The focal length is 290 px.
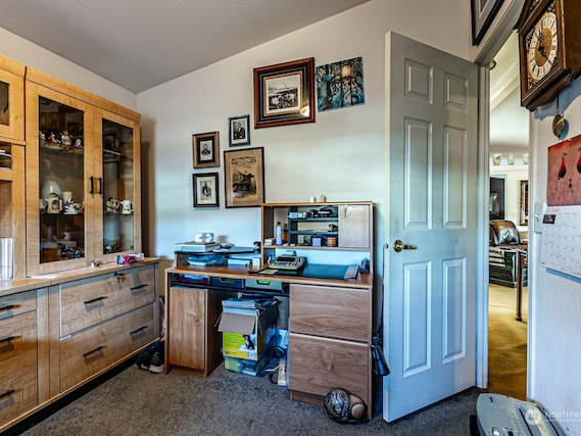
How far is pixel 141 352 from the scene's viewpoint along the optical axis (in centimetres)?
224

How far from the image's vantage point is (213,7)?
1.86 meters

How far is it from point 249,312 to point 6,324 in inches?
52.8

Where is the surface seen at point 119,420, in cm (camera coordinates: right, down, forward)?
(-99, 118, 162)

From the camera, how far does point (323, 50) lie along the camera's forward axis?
7.46 feet

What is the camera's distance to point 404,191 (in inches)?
66.5

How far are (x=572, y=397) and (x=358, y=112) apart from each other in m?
1.90

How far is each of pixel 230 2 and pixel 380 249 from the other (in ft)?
6.46

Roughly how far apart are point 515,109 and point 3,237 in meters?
5.49

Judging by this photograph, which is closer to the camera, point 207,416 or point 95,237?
point 207,416

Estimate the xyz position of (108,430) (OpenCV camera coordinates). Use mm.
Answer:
(-1007, 1175, 1544)

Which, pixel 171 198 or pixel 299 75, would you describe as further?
pixel 171 198

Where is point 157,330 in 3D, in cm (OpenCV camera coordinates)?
(-117, 99, 247)

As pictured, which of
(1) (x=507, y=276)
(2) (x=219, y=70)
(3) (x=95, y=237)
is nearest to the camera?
(3) (x=95, y=237)

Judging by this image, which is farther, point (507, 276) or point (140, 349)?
point (507, 276)

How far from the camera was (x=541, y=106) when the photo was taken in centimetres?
105

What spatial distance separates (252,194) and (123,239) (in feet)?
3.86

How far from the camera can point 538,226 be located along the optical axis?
3.55 ft

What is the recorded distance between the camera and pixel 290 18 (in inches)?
84.9

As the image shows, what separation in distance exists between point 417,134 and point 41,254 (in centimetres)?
244

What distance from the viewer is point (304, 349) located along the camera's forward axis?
1.80m

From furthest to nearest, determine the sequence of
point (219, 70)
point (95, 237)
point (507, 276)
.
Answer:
point (507, 276) > point (219, 70) > point (95, 237)

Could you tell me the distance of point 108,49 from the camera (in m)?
2.12
